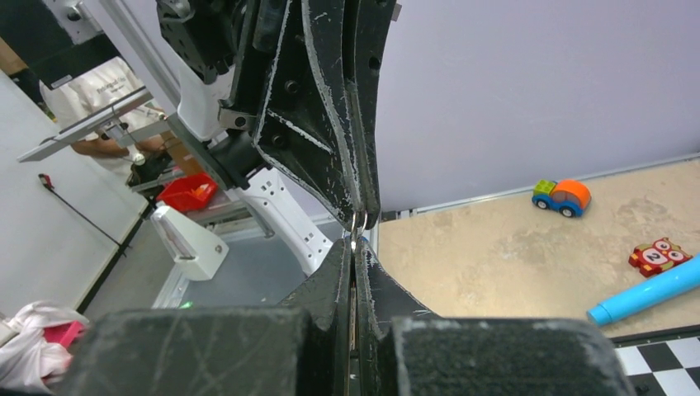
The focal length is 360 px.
Query: For a two-finger grasp, how wide is the small toy car at (x=562, y=197)? Reply in plain English.
Result: The small toy car at (x=562, y=197) measures 6.0 cm across.
